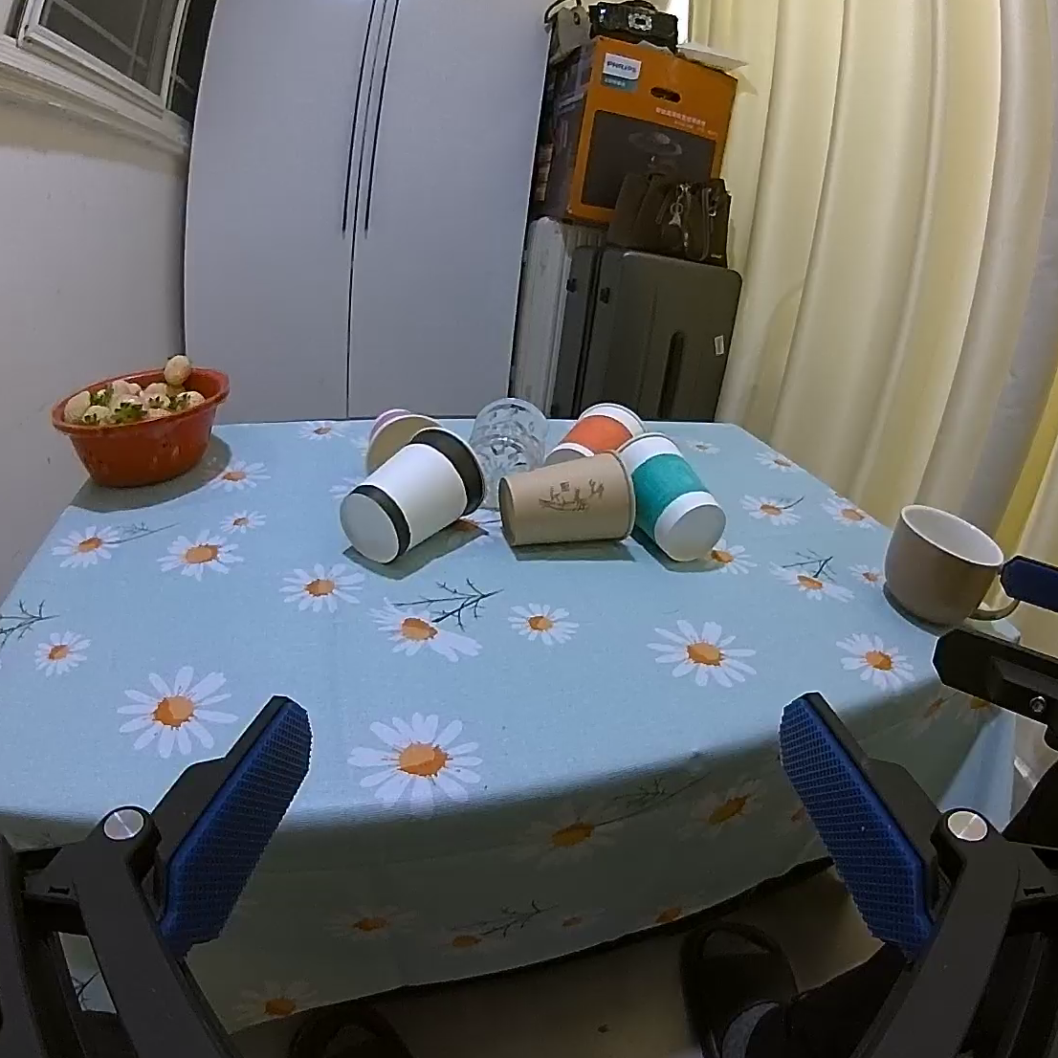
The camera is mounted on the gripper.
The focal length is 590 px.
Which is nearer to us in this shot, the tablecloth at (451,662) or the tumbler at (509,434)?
the tablecloth

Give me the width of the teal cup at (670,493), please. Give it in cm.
5.8 centimetres

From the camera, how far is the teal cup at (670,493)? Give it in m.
0.434 metres

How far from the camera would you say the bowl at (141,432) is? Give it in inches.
15.6 inches

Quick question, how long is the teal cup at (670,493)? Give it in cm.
11.0 centimetres

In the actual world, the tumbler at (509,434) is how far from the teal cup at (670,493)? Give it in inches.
5.4 inches

